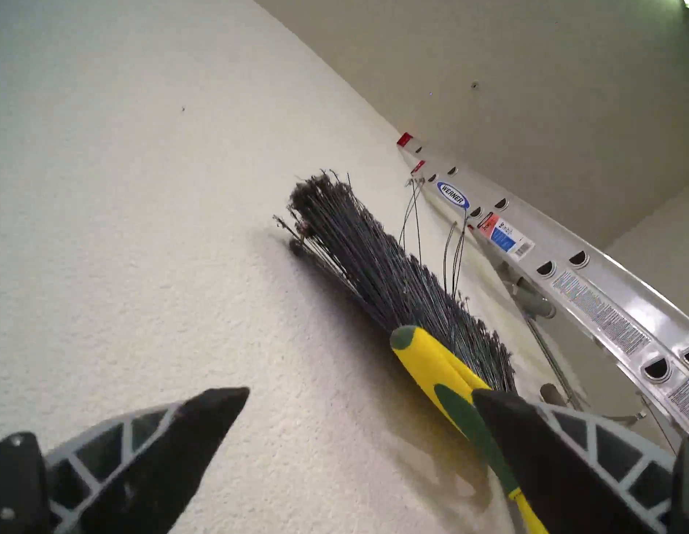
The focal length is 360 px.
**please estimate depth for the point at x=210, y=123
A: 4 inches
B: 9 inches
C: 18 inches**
C

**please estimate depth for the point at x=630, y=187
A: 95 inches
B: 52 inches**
A

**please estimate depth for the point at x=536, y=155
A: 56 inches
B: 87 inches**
B

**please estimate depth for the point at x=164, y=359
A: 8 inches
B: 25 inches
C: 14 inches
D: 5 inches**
A

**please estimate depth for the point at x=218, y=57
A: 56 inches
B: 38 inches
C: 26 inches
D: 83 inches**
C

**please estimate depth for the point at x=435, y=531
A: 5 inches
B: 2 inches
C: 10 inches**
C

